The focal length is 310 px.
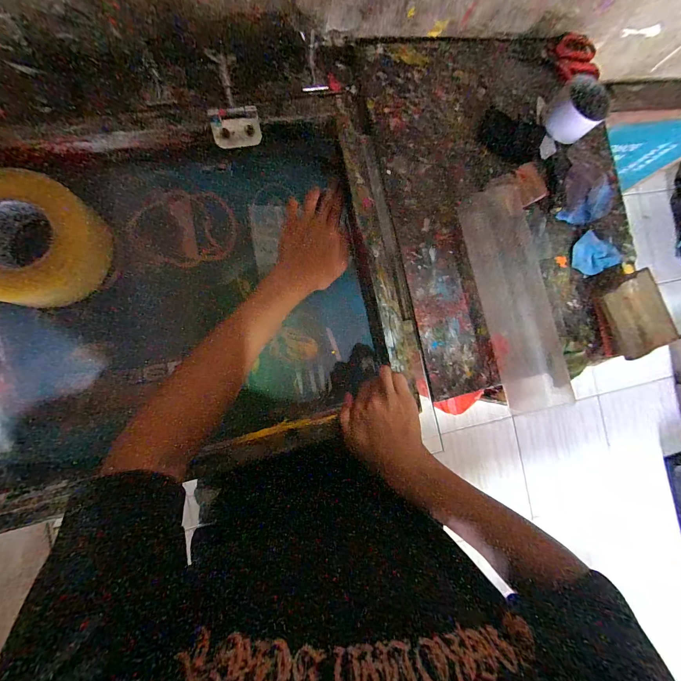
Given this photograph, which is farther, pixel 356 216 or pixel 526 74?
pixel 526 74

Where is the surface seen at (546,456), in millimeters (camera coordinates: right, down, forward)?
(830, 469, 1256)

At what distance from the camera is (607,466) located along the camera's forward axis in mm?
1249

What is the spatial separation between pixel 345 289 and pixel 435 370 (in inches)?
7.24

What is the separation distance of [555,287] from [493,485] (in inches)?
34.55

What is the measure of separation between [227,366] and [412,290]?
291mm

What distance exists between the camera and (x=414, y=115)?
1.603ft

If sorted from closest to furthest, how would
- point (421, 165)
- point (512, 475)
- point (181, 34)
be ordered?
point (181, 34) < point (421, 165) < point (512, 475)

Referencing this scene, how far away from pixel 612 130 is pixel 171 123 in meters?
1.01

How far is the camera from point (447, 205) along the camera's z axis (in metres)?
0.48

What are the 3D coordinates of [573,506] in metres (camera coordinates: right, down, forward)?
(1.118, 0.796, 1.492)

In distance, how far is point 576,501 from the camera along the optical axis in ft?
4.80

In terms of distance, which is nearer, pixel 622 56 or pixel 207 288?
pixel 207 288

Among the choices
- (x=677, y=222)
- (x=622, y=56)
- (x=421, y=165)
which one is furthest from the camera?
(x=677, y=222)

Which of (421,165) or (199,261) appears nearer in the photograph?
(199,261)

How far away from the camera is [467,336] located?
0.48 metres

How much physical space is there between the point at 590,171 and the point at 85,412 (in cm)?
84.0

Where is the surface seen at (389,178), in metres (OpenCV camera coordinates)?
(0.075, -0.247, 0.475)

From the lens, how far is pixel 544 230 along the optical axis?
51.4 cm

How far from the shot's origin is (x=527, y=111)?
0.52m

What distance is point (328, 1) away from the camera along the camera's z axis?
0.42 meters

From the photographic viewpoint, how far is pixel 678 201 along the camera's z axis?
1.36m

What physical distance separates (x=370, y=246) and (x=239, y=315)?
20.5 cm
